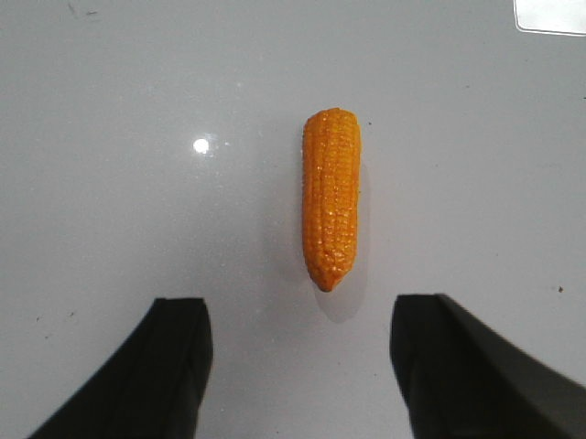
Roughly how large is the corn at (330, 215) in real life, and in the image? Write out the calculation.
True size: about 13.0 cm
Endpoints: (330, 290), (332, 109)
Size in pixels = sqrt((332 - 330)^2 + (290 - 109)^2) = 181 px
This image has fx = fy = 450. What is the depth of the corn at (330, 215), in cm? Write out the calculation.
Distance from the camera = focal length * true size / size in pixels = 450 * 13.0 / 181 = 32.3 cm
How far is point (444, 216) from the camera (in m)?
0.342
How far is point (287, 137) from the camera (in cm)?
37.1
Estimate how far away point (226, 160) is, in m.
0.362
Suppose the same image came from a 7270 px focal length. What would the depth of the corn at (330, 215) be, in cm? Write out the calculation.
Distance from the camera = focal length * true size / size in pixels = 7270 * 13.0 / 181 = 522.2 cm
